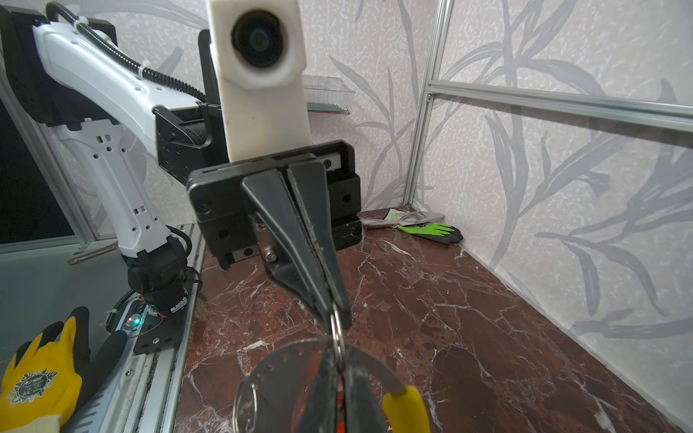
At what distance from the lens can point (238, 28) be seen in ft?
0.322

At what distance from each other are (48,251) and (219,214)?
0.840 metres

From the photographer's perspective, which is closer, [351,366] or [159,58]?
[351,366]

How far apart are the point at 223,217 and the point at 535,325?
63.5cm

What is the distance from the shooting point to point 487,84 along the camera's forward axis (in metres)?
0.627

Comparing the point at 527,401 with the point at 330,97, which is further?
the point at 330,97

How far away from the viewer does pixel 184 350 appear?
42.9 centimetres

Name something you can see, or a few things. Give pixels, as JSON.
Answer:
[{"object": "keyring", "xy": [337, 326]}]

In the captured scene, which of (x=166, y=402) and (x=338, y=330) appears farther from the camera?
(x=166, y=402)

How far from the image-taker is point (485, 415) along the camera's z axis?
368 millimetres

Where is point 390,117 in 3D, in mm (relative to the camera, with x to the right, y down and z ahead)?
(177, -318, 820)

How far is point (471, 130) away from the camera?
27.26 inches

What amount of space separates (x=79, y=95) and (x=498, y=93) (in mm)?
773

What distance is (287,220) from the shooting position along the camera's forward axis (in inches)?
4.37

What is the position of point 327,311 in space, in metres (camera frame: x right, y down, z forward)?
(-0.004, 0.032, 0.090)

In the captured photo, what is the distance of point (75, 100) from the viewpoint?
30.4 centimetres

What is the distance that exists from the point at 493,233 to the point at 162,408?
78.0 centimetres

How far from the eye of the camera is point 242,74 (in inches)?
4.28
